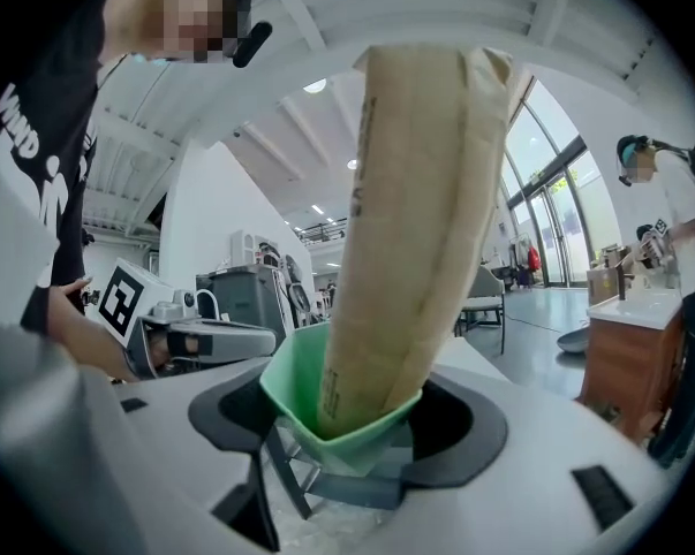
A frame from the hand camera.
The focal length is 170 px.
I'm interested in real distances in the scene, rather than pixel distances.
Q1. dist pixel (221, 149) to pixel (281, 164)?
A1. I get 404.5 centimeters.

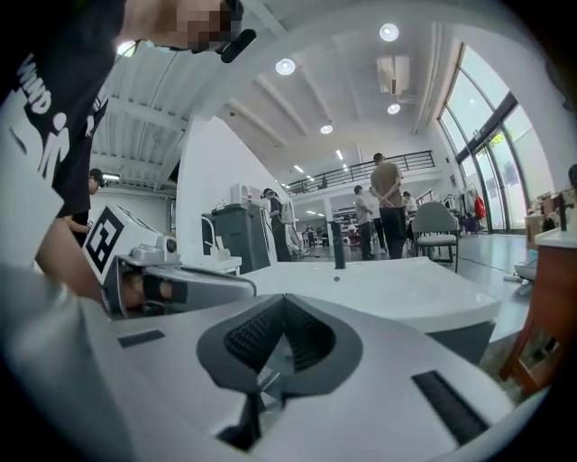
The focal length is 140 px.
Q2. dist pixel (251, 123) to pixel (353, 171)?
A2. I get 518.1 centimeters.

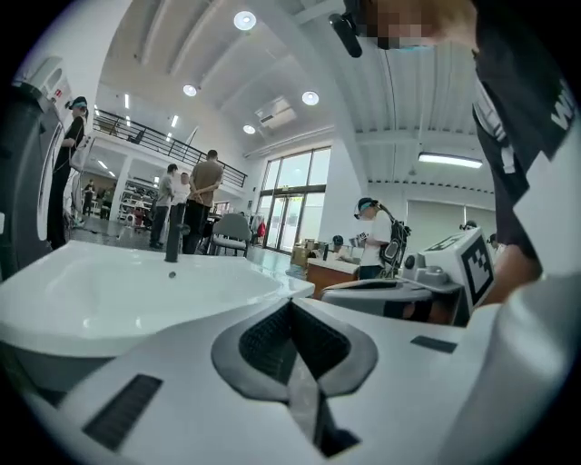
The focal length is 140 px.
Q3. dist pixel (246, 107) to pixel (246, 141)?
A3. I get 201.4 centimeters.

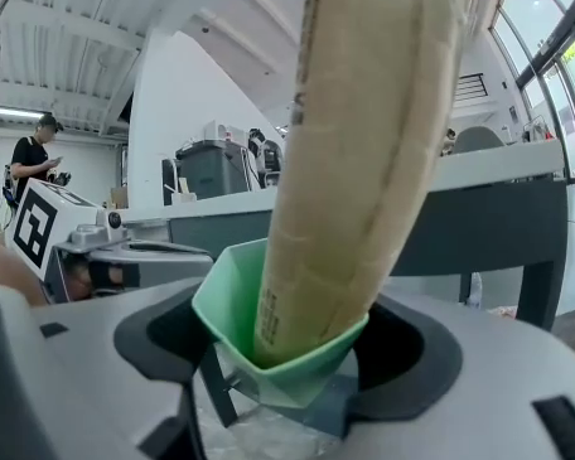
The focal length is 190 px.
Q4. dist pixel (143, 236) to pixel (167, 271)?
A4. I get 81.1 centimeters.

